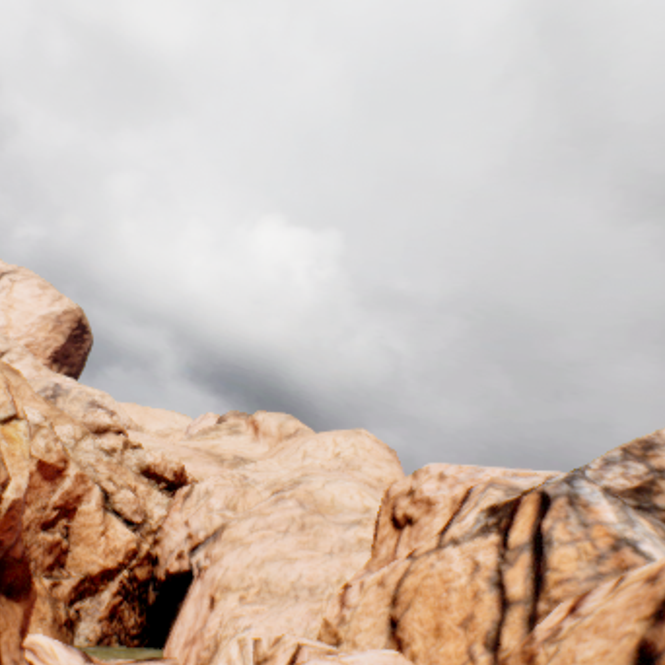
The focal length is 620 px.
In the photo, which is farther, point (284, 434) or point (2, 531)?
point (284, 434)

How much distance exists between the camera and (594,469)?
1929cm

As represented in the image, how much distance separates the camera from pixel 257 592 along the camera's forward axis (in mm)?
24279

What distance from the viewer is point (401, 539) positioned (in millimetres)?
25095

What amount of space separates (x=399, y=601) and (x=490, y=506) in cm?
407

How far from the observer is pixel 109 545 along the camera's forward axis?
103 feet

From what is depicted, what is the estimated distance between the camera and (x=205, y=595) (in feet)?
85.0

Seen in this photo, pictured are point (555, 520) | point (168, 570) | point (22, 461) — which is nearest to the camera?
point (22, 461)

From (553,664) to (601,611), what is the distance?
3.45 feet

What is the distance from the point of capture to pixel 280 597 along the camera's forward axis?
24.0 metres

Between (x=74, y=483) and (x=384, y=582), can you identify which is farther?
(x=74, y=483)

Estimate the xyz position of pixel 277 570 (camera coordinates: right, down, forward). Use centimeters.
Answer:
(-245, 958, 2564)

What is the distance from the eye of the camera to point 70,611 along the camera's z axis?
2992 centimetres

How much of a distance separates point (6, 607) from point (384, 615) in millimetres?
11429

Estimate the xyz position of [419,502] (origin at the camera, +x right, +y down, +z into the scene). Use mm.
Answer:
(3144, 6618, 25610)

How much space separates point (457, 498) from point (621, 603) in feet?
45.4

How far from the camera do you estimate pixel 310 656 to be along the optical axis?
756 inches

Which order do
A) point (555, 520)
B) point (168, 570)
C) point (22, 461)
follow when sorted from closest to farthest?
point (22, 461), point (555, 520), point (168, 570)

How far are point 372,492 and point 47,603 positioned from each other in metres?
16.7

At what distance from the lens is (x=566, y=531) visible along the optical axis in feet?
55.3

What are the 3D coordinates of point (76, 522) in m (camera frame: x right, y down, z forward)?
(-13.10, 9.59, 30.49)

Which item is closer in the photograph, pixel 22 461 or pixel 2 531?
pixel 2 531

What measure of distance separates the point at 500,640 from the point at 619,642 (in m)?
8.24
